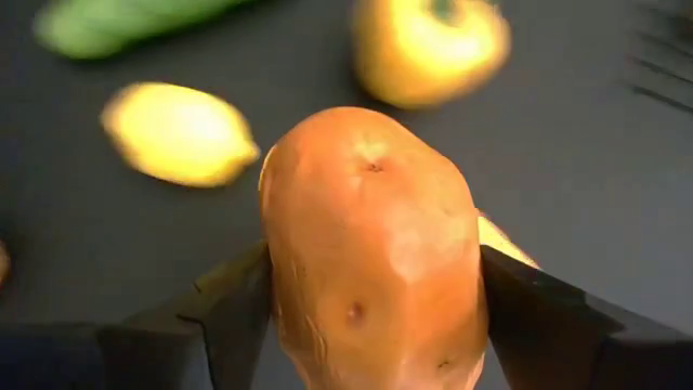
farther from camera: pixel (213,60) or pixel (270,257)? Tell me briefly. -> Depth comparison of pixel (213,60) and pixel (270,257): the farther is pixel (213,60).
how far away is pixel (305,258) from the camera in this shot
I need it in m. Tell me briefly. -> In this image, the depth of pixel (305,258) is roughly 0.081 metres.
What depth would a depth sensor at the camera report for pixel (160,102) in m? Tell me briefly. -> The camera is separated from pixel (160,102) by 0.178 metres.
